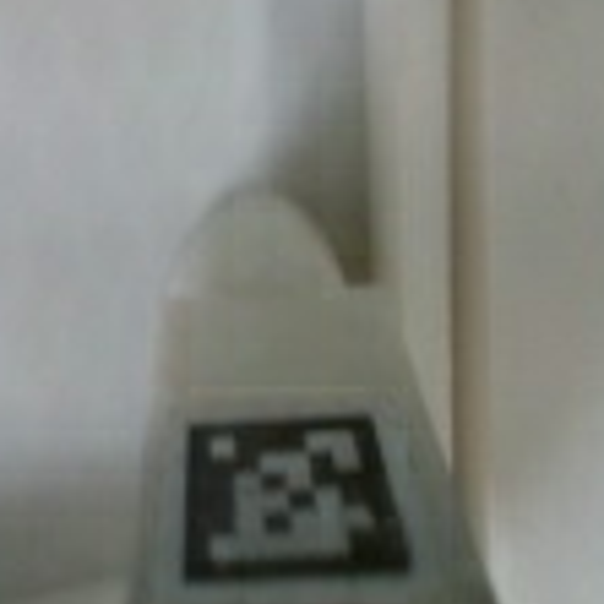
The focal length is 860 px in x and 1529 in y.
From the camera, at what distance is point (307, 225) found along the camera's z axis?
0.137m

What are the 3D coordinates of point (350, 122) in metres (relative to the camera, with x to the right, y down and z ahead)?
(0.008, -0.016, 0.139)

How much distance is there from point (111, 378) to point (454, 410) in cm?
5.6

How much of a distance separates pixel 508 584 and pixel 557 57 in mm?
42

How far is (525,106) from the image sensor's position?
0.371ft

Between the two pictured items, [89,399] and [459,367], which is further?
[89,399]

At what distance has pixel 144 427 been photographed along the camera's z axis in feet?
0.467

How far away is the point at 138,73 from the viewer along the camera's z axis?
13.4cm

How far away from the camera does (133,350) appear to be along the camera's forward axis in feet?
0.460

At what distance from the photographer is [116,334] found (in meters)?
0.139

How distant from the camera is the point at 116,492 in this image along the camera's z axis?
5.65 inches

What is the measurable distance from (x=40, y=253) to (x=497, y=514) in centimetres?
7.4

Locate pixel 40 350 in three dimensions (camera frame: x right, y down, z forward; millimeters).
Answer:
(-43, 5, 138)

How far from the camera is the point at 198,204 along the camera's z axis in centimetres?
13.8

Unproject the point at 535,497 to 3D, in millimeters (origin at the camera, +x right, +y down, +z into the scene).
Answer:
(33, 15, 123)

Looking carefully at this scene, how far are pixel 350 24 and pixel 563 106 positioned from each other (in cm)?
3.6

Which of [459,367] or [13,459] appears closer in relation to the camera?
[459,367]

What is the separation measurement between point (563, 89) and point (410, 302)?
0.081 feet

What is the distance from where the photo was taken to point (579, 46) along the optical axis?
0.112m

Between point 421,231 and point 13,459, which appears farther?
point 13,459

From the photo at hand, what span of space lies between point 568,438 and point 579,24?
32 mm
